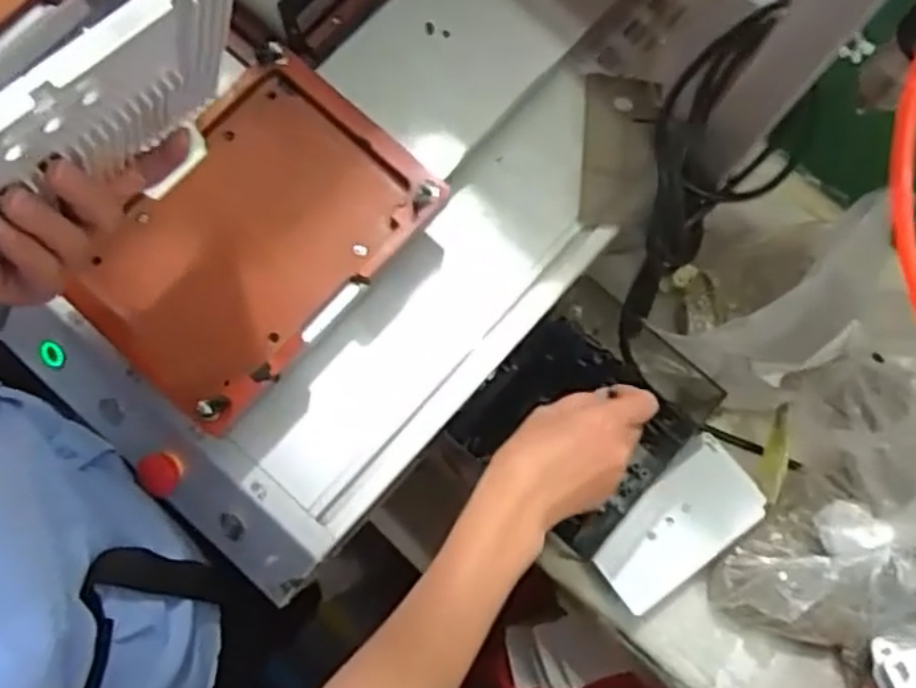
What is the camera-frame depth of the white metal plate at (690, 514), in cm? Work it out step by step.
Edges: (606, 581), (741, 467)
True size across the view ≈ 14.6 cm
Size in the image = √((741 - 606)² + (581 - 467)²) = 177 px
Focal length ≈ 820 px
Depth = focal length · true size / size in the image = 820 · 14.6 / 177 = 67.6 cm
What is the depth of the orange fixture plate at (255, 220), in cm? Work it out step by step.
Edges: (363, 112), (127, 360)
True size across the view ≈ 22.3 cm
Size in the image = √((363 - 127)² + (360 - 112)²) = 342 px
Depth = focal length · true size / size in the image = 820 · 22.3 / 342 = 53.5 cm
